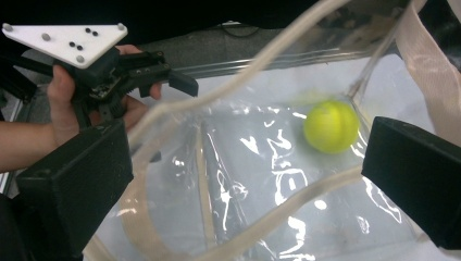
Prompt: Let me know whether the yellow-green tennis ball exceeds 5 centimetres in width. Write 1 for yes and 0 for no.
Response: 1

Prompt: Give me the range from the camera to the yellow-green tennis ball. Reply in plain English.
Response: Approximately 28 centimetres.

